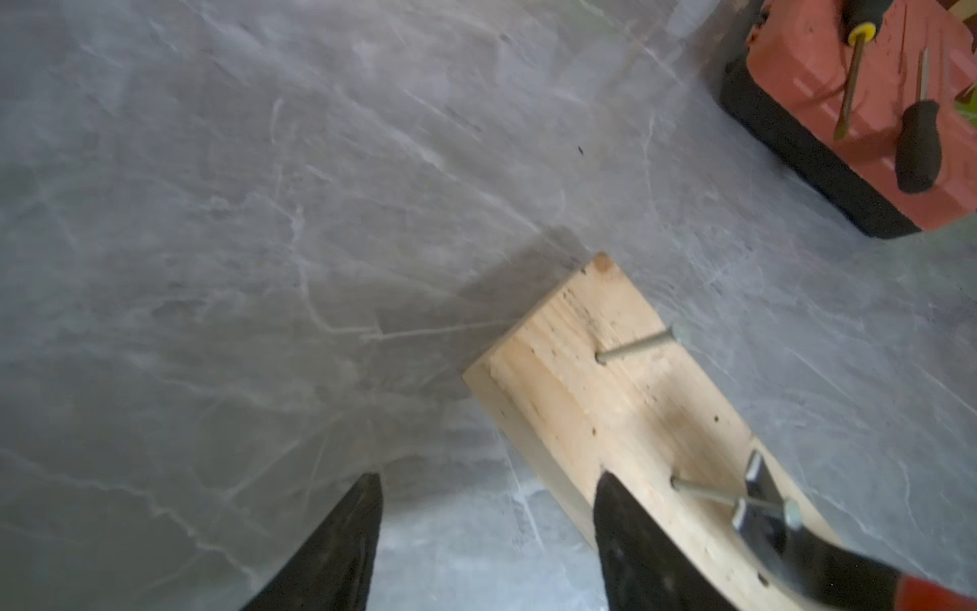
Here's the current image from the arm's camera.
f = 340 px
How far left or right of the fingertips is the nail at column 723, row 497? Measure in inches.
Just about 3.1 in right.

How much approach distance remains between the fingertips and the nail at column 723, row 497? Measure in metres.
0.012 m more.

